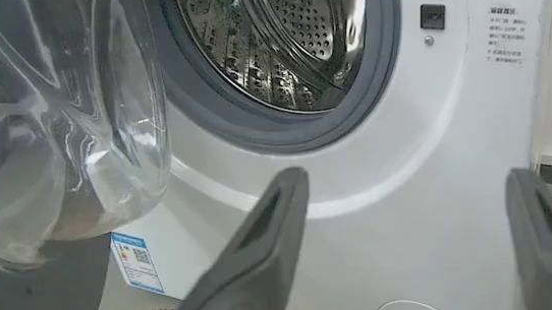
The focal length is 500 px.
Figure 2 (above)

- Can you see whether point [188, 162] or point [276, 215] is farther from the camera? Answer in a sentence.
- Between point [188, 162] and point [276, 215], the one lying at greater depth is point [188, 162].
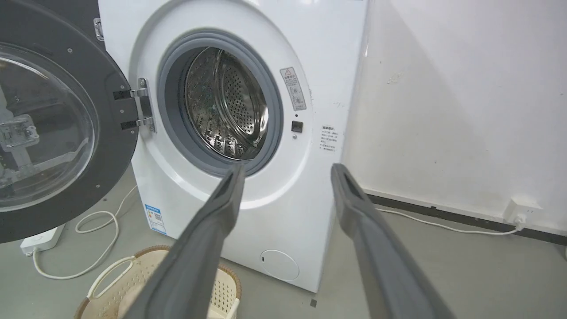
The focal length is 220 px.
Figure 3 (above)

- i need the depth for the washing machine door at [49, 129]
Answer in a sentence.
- The distance between the camera and the washing machine door at [49, 129] comes out to 39.9cm.
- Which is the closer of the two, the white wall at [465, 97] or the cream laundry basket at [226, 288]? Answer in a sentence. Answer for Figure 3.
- Of the two, the white wall at [465, 97] and the cream laundry basket at [226, 288], the one nearest the camera is the cream laundry basket.
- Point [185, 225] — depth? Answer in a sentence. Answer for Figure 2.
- From where the picture was taken, point [185, 225] is about 72.7cm away.
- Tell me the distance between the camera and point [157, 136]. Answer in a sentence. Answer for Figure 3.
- The image puts point [157, 136] at a depth of 59.9cm.
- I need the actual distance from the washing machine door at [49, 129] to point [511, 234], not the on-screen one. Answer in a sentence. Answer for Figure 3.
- The 3D distance between the washing machine door at [49, 129] and point [511, 234] comes to 148.8cm.
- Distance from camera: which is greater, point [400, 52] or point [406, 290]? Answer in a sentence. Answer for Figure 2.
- For point [400, 52] versus point [406, 290], the deeper object is point [406, 290].
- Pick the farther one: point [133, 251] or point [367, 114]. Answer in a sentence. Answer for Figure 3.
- Of point [133, 251] and point [367, 114], the one with the larger depth is point [367, 114].
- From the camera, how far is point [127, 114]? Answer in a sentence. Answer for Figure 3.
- The distance between the camera and point [127, 114] comes out to 52.6cm.
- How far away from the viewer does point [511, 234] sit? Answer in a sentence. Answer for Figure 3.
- The image puts point [511, 234] at a depth of 83.3cm.
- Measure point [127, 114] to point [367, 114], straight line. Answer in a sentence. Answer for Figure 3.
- The distance separating point [127, 114] and point [367, 114] is roughly 80.3cm.
